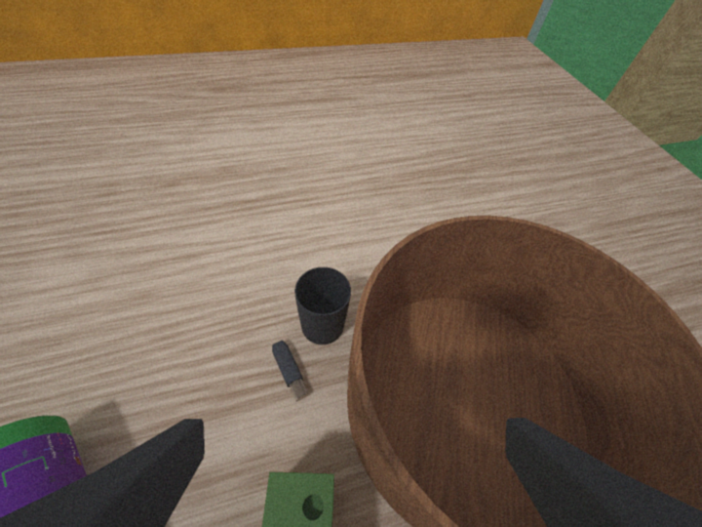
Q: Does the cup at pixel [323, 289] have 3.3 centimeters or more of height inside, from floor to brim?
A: Yes
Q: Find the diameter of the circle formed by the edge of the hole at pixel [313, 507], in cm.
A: 1.2
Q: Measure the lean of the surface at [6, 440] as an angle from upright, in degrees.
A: 64
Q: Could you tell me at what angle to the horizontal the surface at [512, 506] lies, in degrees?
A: 0
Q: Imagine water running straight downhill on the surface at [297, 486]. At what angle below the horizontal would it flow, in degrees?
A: 0
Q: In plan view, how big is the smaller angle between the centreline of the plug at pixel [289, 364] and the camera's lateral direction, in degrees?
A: 61
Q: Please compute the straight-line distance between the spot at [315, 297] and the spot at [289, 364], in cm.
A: 6.9
